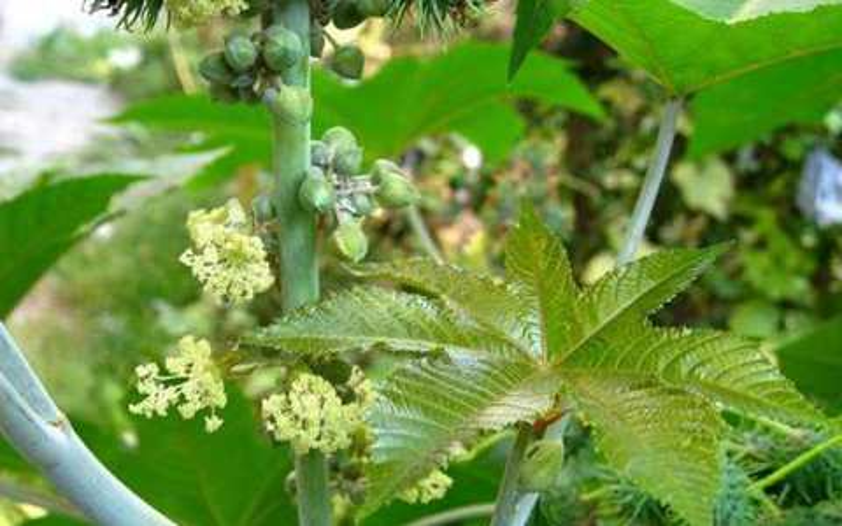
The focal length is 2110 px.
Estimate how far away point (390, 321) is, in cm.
67.6
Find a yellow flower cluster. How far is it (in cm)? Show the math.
Location: (318, 414)
Edge pixels: (265, 423), (372, 400)
Span in pixels = √((372 − 265)² + (423 − 400)²) = 109 px
Actual span ≈ 3.4 cm
Distance = focal length × actual span ÷ span in pixels = 2110 × 3.4 ÷ 109 = 65.8 cm
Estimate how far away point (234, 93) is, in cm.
68.5
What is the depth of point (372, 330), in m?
0.669
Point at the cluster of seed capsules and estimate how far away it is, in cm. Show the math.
Location: (351, 188)
Edge pixels: (323, 135), (367, 251)
Span in pixels = √((367 − 323)² + (251 − 135)²) = 124 px
Actual span ≈ 4.0 cm
Distance = focal length × actual span ÷ span in pixels = 2110 × 4.0 ÷ 124 = 68.1 cm
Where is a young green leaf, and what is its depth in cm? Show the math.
Location: (378, 326)
Edge pixels: (248, 337), (518, 351)
Span in pixels = √((518 − 248)² + (351 − 337)²) = 270 px
Actual span ≈ 8.6 cm
Distance = focal length × actual span ÷ span in pixels = 2110 × 8.6 ÷ 270 = 67.2 cm
